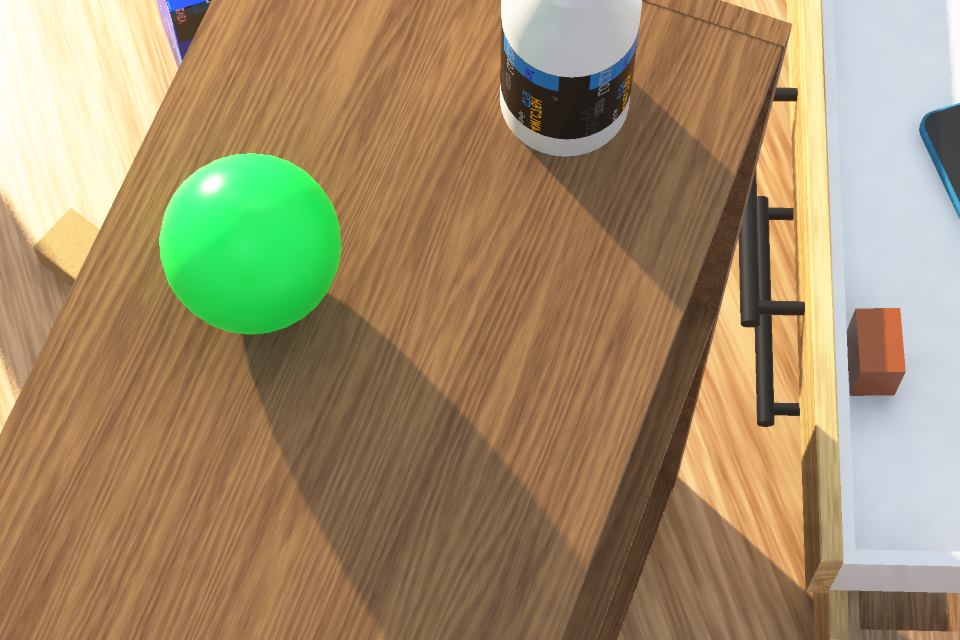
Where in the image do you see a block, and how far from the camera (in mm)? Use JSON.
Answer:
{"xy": [875, 352], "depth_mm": 1246}

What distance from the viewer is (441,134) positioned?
2.952ft

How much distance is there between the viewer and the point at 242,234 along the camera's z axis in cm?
81.1

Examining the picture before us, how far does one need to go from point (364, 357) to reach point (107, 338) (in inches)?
3.87

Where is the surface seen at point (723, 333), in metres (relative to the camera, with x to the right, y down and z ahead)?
(0.159, 0.009, 1.487)

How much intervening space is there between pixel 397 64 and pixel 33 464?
0.705 ft

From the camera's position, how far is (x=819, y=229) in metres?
1.25

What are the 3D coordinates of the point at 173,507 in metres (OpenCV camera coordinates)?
(-0.113, 0.069, 0.841)

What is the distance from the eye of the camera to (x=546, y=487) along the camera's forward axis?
0.84 m

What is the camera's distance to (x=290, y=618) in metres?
0.82

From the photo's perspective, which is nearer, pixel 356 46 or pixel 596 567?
pixel 356 46

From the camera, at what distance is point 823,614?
1354 millimetres

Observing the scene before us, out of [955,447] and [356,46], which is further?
[955,447]

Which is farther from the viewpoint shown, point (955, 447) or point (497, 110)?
point (955, 447)

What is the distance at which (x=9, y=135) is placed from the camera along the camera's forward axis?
1.54m

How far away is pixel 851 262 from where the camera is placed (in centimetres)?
130.7

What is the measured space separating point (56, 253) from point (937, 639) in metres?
0.61

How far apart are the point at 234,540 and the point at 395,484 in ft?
0.21
